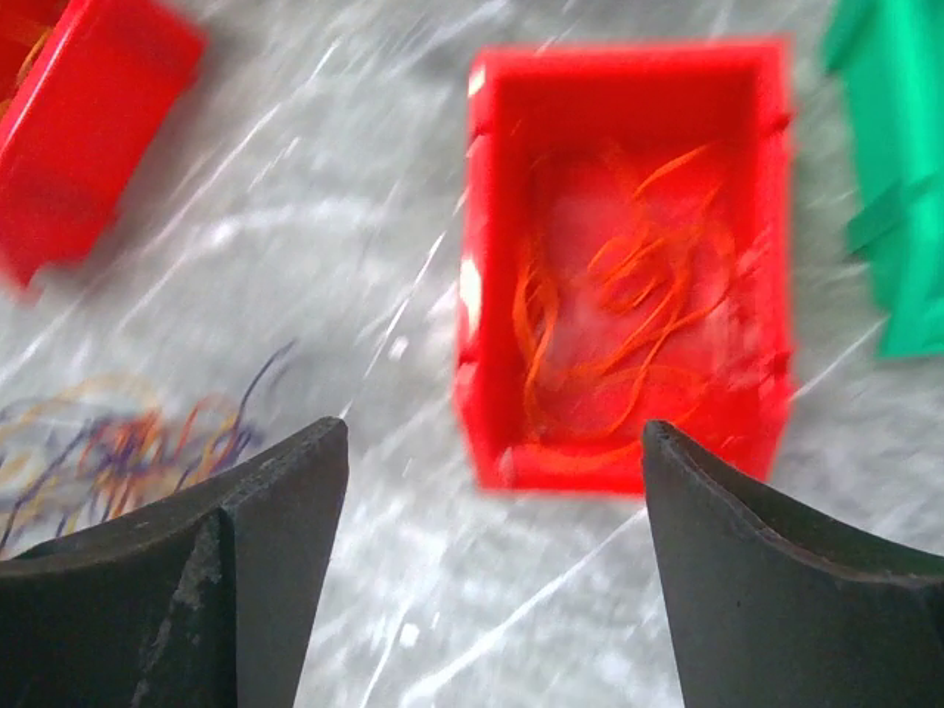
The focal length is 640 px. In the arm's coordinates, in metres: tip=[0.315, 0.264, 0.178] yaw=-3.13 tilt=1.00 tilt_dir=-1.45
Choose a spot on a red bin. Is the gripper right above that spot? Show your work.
Red bin: at (33, 87)
Where the gripper would land: (563, 429)
Error right in the picture ≈ -0.227 m
Error up in the picture ≈ 0.153 m
Picture right, in the arm's axes = (cos(yaw), sin(yaw)) = (cos(-3.13), sin(-3.13)) = (-1.000, -0.012)
Picture up, in the arm's axes = (-sin(yaw), cos(yaw)) = (0.012, -1.000)
Move = error right × picture right + error up × picture up = -0.227 × (-1.000, -0.012) + 0.153 × (0.012, -1.000) = (0.229, -0.150) m
Goal = tip + move = (0.315, 0.264) + (0.229, -0.150) = (0.544, 0.114) m
Distance to move = √(0.229² + (-0.150)²) = 0.274 m
Lined up (within 0.02 m)? 0.274 ≥ 0.02, so no
